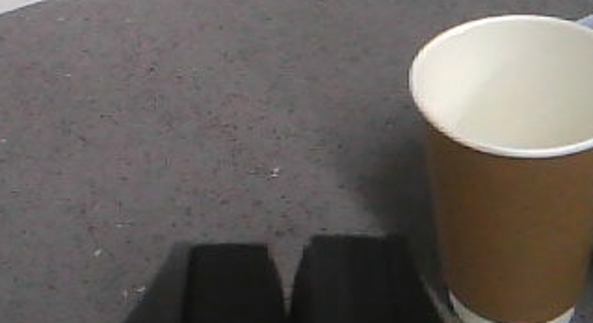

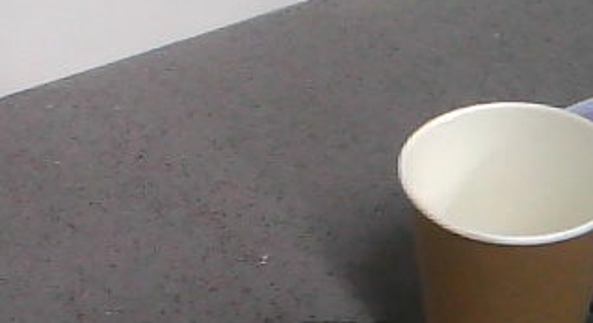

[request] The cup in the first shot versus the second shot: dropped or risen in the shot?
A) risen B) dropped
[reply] A
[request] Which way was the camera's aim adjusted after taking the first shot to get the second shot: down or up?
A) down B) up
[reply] B
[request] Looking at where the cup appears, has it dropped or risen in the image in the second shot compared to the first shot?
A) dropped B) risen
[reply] A
